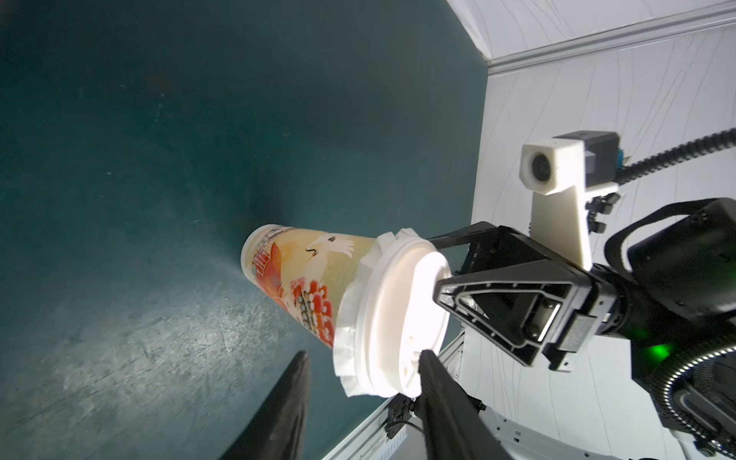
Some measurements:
The Euclidean distance from the gripper fingertips to the white lid at (x=392, y=321) is 37 millimetres.
